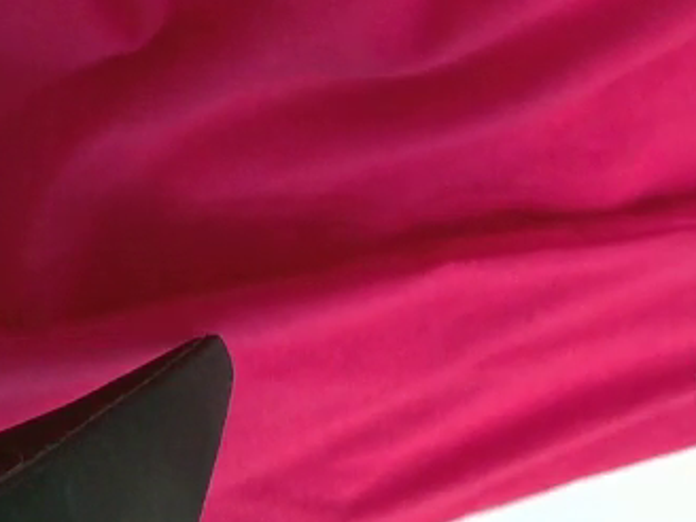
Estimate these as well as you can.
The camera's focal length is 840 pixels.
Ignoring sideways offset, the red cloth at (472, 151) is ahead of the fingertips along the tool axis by 5.2 cm.
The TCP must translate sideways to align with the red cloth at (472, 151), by 0.2 cm right.
